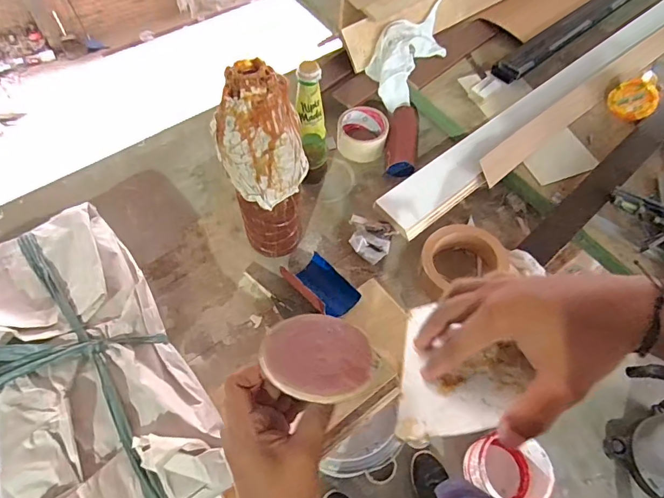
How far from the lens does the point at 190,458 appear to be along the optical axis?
397mm

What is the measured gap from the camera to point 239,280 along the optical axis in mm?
641

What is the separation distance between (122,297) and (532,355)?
45.2cm

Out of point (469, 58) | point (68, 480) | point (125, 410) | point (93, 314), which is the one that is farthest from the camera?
point (469, 58)

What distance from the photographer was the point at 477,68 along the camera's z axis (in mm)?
824

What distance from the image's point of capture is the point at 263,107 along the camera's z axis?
41.9cm

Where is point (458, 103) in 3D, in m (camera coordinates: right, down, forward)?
(0.232, -0.267, 0.785)

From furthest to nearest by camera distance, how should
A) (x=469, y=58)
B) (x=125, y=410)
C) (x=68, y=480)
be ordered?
1. (x=469, y=58)
2. (x=125, y=410)
3. (x=68, y=480)

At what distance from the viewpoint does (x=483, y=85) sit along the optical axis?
783 mm

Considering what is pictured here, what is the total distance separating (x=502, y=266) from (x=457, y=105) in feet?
1.099

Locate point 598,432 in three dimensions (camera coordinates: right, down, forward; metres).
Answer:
(0.811, 0.557, 1.298)

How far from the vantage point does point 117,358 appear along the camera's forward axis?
465 mm

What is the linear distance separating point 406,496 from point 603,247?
2.955ft

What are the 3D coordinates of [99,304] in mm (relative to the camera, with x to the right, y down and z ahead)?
(-268, 64, 492)

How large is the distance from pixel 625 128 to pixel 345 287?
1.948 feet

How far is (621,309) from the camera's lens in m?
0.262

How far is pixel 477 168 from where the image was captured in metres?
0.674

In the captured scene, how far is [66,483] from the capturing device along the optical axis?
39.2 cm

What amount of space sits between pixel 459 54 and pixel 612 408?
1.186 m

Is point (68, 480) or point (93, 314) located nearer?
point (68, 480)

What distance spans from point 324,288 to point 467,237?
222 millimetres

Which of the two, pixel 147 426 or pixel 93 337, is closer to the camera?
pixel 147 426

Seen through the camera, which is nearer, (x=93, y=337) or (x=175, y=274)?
(x=93, y=337)
